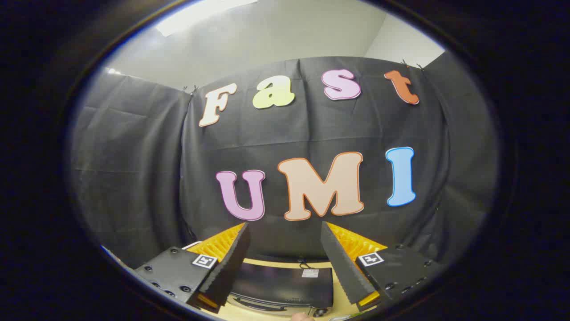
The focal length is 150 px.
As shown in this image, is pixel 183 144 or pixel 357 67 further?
pixel 183 144

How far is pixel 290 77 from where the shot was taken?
67.7 centimetres

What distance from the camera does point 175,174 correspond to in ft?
2.484

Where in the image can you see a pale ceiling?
[276, 31]

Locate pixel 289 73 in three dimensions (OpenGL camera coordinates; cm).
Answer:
(0.7, 61.5, -68.2)

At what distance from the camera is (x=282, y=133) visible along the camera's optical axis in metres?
0.677

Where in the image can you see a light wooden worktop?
[340,301]

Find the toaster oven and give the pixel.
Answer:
(285,285)

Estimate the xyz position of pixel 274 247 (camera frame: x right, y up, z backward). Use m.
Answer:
(-0.077, -0.513, -0.686)

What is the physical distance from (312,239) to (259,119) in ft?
2.452

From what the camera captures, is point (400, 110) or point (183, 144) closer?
point (400, 110)

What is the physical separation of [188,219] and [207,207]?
0.210 m

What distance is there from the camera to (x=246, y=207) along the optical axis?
723 mm

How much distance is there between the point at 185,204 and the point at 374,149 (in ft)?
3.812

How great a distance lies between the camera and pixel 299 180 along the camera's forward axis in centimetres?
65.1

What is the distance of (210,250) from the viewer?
0.257 ft

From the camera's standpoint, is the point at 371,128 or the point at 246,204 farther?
the point at 246,204

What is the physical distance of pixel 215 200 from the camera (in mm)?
769

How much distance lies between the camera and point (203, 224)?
77.7 cm

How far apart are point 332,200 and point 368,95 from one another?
2.074 ft
